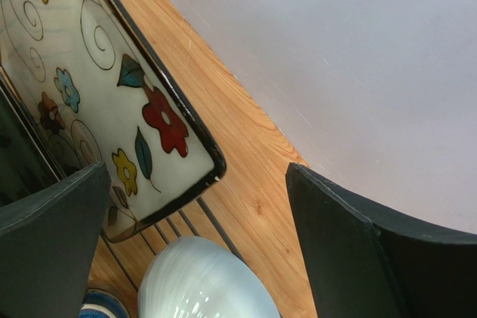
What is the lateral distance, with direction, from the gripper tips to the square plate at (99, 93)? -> Left by 0.063 m.
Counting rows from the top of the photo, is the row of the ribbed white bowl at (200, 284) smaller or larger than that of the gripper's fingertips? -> Larger.
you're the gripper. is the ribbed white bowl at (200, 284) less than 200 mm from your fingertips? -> Yes.
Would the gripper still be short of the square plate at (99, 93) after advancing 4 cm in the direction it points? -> Yes.
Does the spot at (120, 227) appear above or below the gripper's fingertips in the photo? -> Below.
